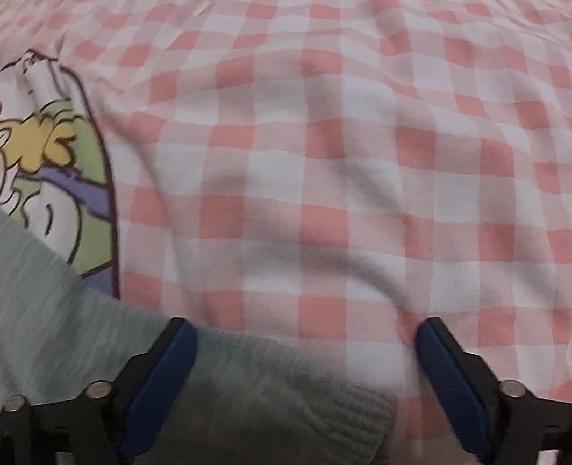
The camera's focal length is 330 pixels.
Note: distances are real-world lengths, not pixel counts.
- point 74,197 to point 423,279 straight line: 14 cm
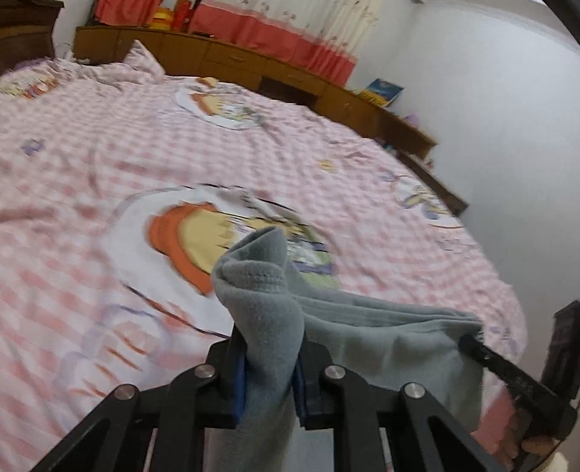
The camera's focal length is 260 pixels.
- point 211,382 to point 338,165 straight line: 71 cm
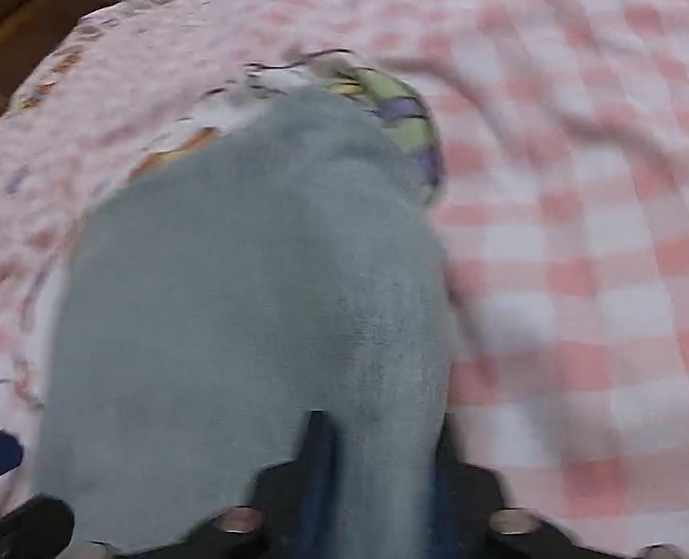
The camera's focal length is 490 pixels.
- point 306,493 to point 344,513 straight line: 2 cm
